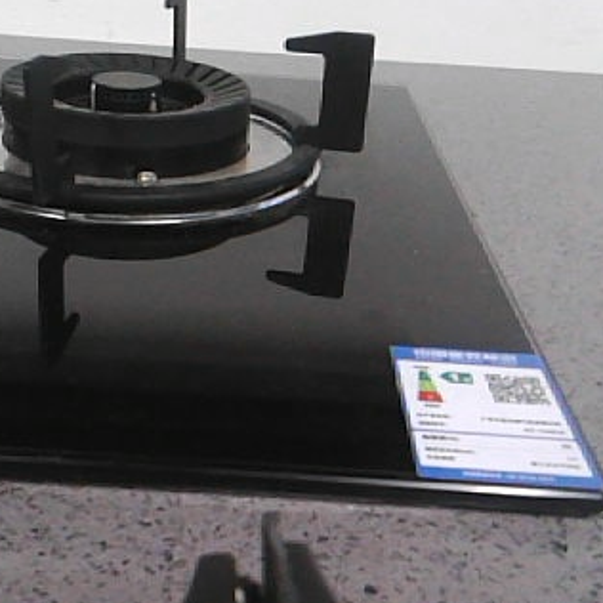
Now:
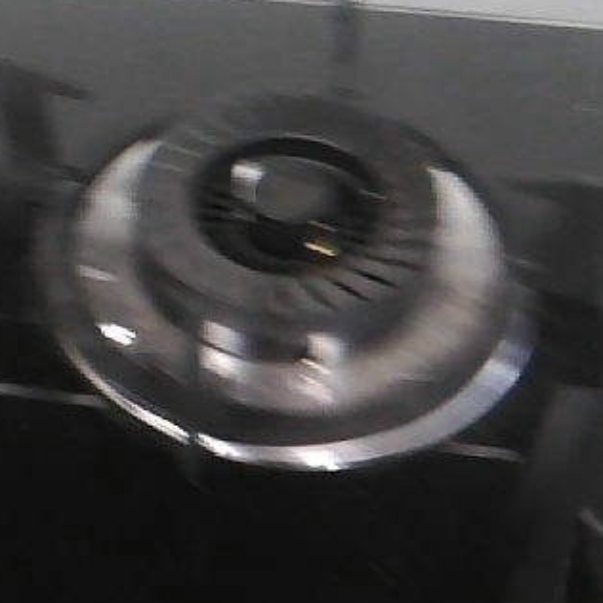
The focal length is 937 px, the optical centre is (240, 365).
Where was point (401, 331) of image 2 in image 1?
[221, 165]
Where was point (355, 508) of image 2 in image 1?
[184, 249]
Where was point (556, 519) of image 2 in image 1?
[348, 256]
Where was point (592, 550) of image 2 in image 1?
on the gripper
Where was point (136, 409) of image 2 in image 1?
out of view
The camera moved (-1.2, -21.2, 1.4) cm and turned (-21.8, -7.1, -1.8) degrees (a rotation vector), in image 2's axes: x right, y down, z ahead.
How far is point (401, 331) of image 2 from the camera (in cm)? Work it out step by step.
Same point in image 1: (221, 165)
Lens distortion: small
With the camera's turn undone = (221, 165) rotated by (21.8, 7.1, 1.8) degrees = (360, -265)
Shift in y = -265 - 331 = -596 px
Pixels from centre = -265 - 365 = -630 px
Depth = (focal length · move down - pixels from centre · move ahead) / shift = (937 · (-21.2) - (-630) · 1.4) / (-596) = (-19864.4 - (-882)) / (-596) = -18982.4 / (-596) = 31.8 cm
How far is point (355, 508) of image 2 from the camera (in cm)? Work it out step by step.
Same point in image 1: (184, 249)
Lens distortion: small
With the camera's turn undone = (184, 249) rotated by (21.8, 7.1, 1.8) degrees = (312, -152)
Shift in y = -152 - 508 = -660 px
Pixels from centre = -152 - 365 = -517 px
Depth = (focal length · move down - pixels from centre · move ahead) / shift = (937 · (-21.2) - (-517) · 1.4) / (-660) = (-19864.4 - (-723.8)) / (-660) = -19140.6 / (-660) = 29.0 cm
